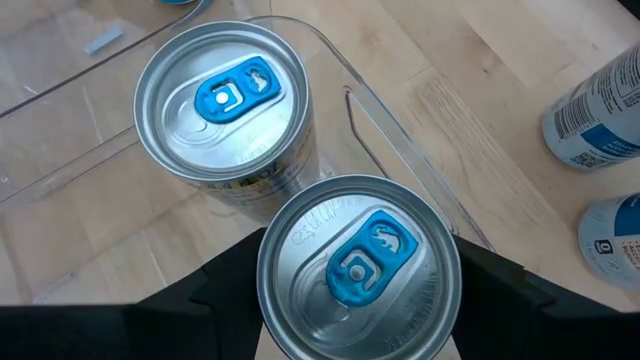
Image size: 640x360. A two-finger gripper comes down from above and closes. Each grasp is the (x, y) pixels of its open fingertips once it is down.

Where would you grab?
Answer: [[159, 189], [328, 83]]

